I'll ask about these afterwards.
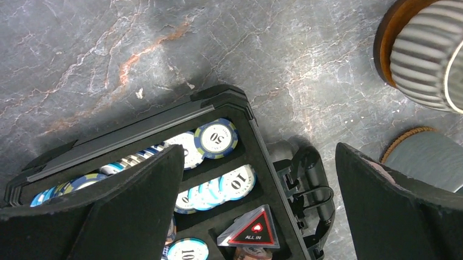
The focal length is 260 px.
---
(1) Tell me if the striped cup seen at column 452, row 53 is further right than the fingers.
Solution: Yes.
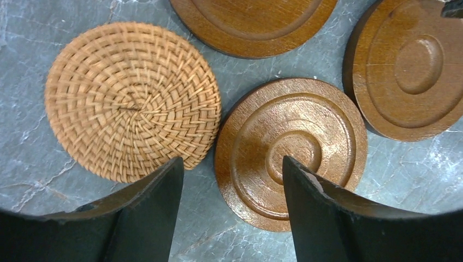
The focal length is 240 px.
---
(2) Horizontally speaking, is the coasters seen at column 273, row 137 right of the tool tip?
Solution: Yes.
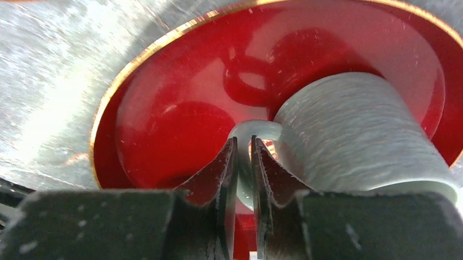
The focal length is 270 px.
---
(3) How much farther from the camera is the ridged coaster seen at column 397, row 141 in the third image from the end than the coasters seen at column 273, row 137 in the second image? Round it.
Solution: 17 centimeters.
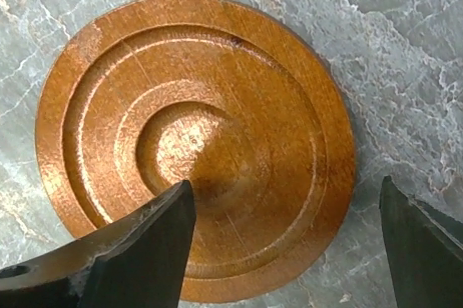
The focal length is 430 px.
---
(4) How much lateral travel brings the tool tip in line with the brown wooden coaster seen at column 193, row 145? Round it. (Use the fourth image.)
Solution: Left: 3 centimeters.
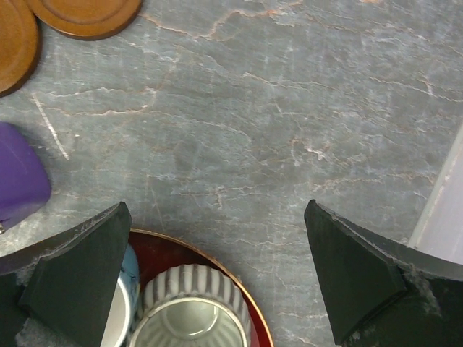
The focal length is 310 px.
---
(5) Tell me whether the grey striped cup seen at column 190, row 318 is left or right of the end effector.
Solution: Left.
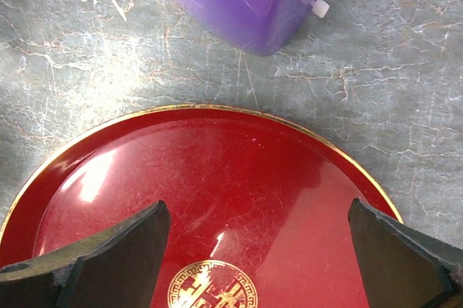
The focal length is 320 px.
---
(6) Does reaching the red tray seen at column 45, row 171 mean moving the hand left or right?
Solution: Left.
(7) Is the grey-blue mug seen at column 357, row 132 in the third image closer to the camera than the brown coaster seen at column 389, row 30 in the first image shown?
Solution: Yes.
